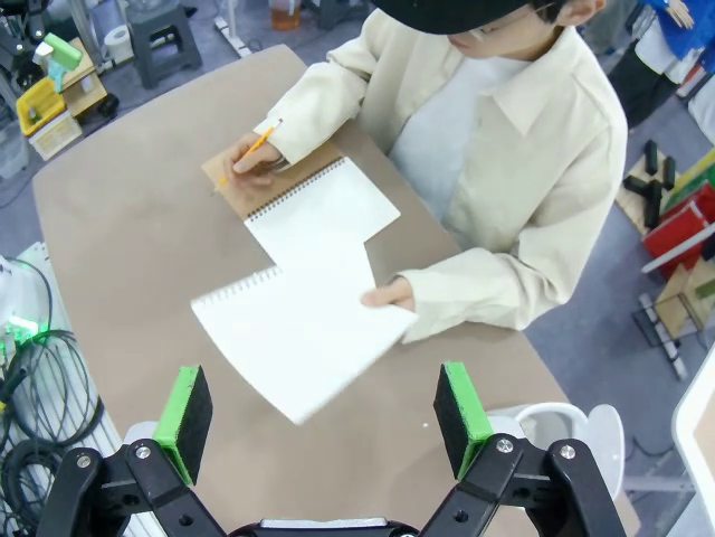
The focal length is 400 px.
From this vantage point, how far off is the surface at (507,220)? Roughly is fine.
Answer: About 0.56 metres
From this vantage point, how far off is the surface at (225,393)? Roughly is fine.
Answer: About 0.52 metres
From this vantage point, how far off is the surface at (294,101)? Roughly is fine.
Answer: About 0.62 metres
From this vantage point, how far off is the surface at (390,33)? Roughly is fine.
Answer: About 0.58 metres
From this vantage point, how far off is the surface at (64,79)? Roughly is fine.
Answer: About 1.28 metres
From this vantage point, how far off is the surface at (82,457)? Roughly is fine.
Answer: About 0.08 metres
